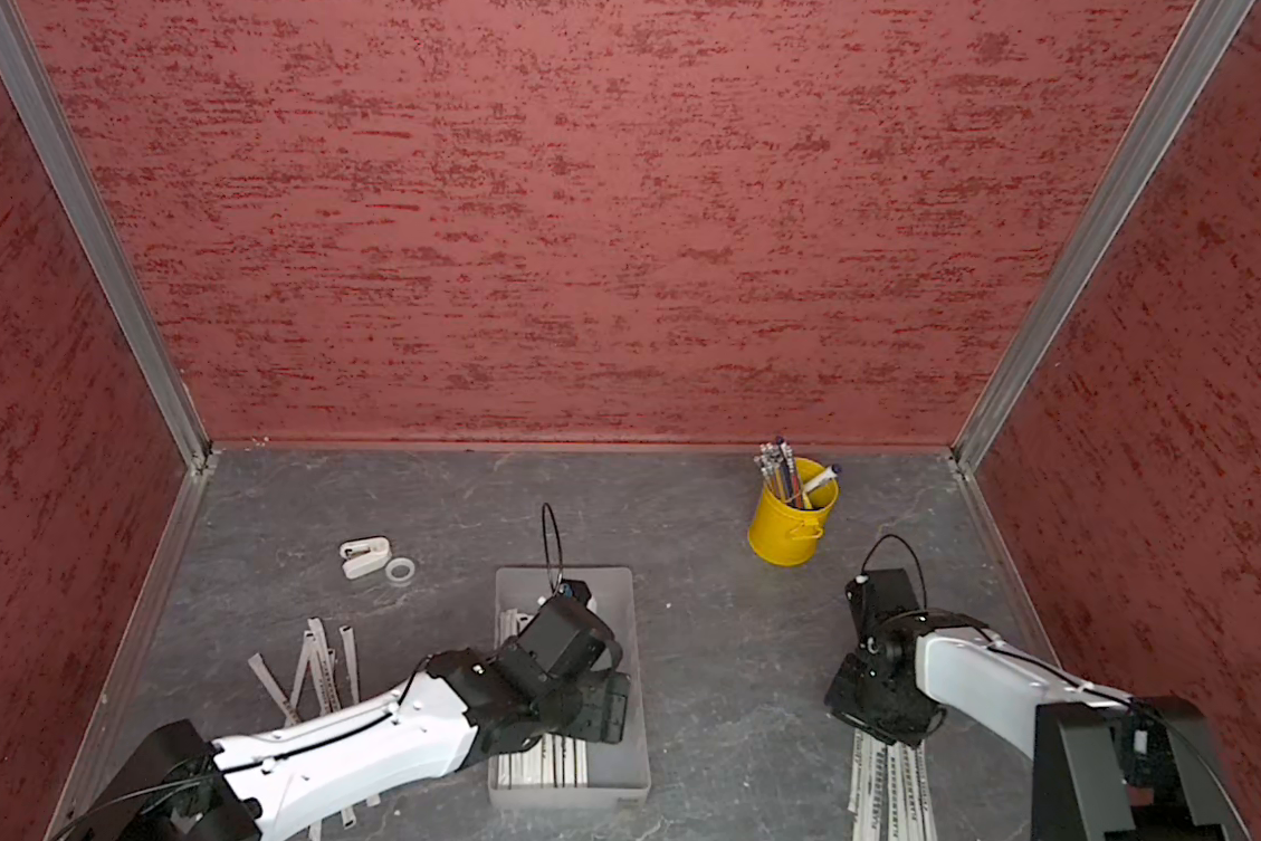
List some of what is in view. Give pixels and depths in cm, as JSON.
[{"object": "yellow pen holder cup", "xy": [785, 534], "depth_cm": 104.5}, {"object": "pens in yellow cup", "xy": [775, 457], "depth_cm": 97.6}]
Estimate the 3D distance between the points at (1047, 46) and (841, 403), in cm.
49.5
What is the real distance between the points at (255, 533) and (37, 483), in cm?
29.5
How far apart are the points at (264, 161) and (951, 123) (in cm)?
76.9
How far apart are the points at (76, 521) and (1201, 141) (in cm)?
131.3
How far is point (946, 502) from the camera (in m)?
1.19
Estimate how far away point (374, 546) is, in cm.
108.5
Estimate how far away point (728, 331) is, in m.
1.11
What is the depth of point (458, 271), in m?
1.03
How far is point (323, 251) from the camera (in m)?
1.01
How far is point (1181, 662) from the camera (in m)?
0.86
